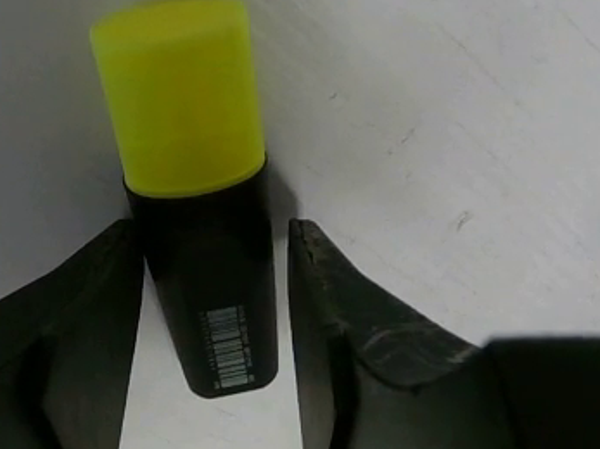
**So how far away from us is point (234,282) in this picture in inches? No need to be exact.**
6 in

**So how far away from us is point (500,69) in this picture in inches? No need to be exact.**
5 in

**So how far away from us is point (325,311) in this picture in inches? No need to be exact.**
4 in

